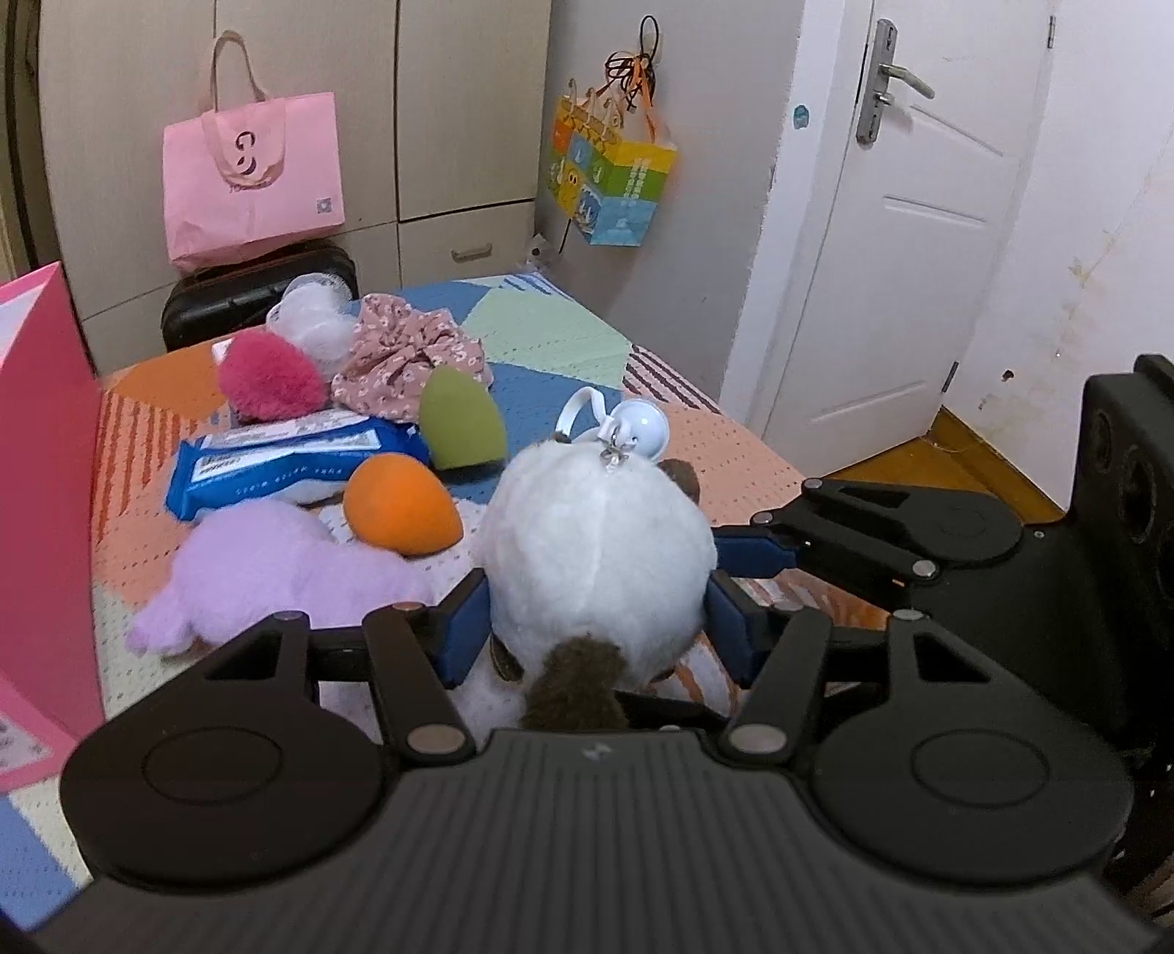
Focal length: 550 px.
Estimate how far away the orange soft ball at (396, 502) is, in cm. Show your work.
Actual size: about 4.5 cm
Endpoints: (376, 455), (419, 556)
Size in the image = sqrt((419 - 376)^2 + (556 - 455)^2) = 110 px
Distance from the camera = focal length * actual size / size in the image = 550 * 4.5 / 110 = 22.5 cm
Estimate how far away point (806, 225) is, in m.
0.751
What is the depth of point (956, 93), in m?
0.696
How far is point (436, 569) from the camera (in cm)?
22.1
